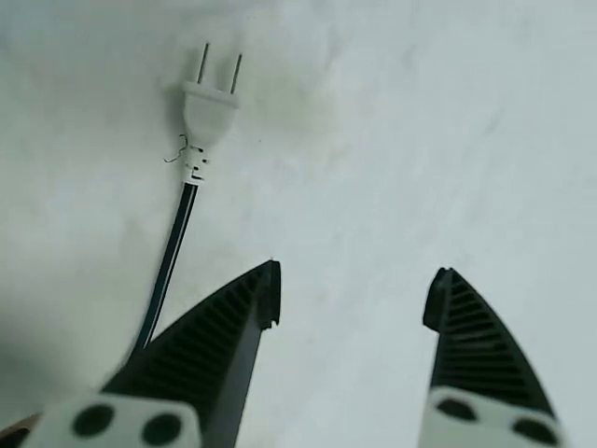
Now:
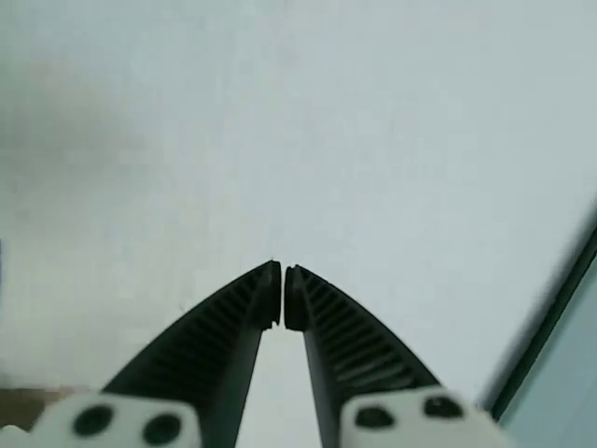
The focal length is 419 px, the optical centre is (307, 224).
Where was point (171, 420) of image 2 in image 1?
on the gripper
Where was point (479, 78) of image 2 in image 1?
out of view
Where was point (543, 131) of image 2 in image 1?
out of view
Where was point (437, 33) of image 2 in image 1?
out of view
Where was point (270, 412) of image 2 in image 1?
out of view
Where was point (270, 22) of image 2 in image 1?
[483, 176]
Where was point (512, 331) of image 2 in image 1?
out of view
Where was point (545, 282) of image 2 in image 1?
out of view
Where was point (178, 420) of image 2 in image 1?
on the gripper
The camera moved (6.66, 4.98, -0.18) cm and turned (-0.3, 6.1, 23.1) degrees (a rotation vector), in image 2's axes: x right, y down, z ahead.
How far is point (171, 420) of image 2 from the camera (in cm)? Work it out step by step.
In image 1: it moves with the camera, so can't triangulate
Estimated depth ≈ 7.5 cm
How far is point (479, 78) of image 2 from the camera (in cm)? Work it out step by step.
In image 1: out of view, so can't triangulate
Estimated depth ≈ 26.0 cm
